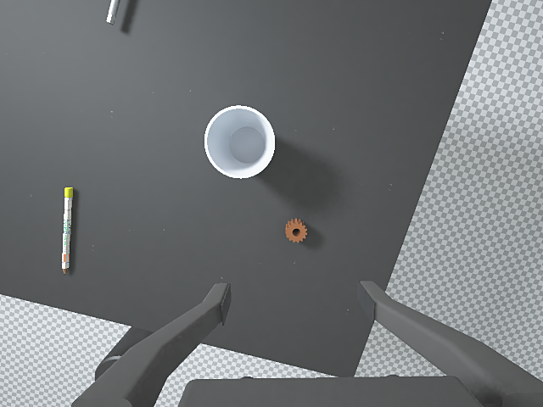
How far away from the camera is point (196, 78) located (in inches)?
13.94

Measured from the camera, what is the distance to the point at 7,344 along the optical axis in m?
1.211

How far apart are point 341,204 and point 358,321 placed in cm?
19.0

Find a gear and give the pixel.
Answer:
[298,233]

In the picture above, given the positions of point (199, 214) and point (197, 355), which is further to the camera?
point (197, 355)

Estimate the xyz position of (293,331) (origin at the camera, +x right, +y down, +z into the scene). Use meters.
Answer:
(0.034, 0.203, 0.418)

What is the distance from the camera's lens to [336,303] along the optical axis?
0.408 meters

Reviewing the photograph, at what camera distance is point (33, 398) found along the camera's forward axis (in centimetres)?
126.1

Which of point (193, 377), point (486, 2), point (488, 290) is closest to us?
point (486, 2)

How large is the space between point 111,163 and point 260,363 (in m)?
1.147

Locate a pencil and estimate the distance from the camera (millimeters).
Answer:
(67, 229), 389 millimeters

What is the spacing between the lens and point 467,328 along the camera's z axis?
3.740ft

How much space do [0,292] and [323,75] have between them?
1.946 ft

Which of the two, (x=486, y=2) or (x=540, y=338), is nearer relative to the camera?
(x=486, y=2)

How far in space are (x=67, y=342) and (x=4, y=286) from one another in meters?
1.063

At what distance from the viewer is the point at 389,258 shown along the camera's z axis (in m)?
0.393

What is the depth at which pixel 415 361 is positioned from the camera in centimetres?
117.5

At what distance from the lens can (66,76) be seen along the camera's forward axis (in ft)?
1.174

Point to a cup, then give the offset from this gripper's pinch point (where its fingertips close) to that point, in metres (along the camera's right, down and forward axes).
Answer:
(239, 142), offset (-0.056, -0.132, 0.222)

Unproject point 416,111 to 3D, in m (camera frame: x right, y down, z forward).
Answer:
(0.195, -0.124, 0.355)
